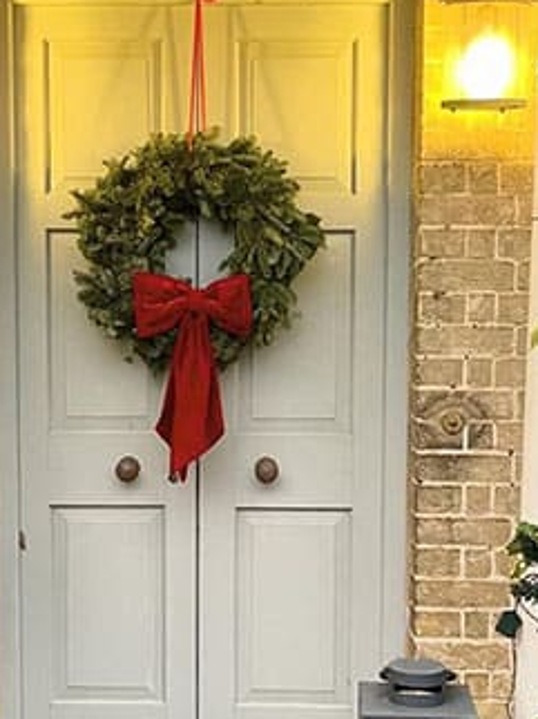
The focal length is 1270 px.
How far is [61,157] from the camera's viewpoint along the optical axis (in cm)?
383

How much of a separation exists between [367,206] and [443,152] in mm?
305

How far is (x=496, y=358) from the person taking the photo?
3719mm

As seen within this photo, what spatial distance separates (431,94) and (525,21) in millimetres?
322

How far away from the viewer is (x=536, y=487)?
9.48 ft

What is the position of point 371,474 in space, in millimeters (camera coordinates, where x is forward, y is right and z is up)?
(3953, 316, -355)

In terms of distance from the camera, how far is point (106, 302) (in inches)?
147

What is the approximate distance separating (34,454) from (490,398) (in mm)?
1398

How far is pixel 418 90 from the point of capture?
12.2 feet

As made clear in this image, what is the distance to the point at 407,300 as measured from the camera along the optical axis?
3874 millimetres

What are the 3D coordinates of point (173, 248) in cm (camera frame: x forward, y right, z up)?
(380, -29, 33)

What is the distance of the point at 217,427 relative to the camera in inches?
149

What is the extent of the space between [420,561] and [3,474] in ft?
4.25

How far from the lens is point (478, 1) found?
11.6 feet

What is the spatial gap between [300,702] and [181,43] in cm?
207

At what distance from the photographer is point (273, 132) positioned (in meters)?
3.83

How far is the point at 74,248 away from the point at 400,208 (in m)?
1.00

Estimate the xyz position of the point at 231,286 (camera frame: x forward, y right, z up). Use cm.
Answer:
(371, -11, 21)
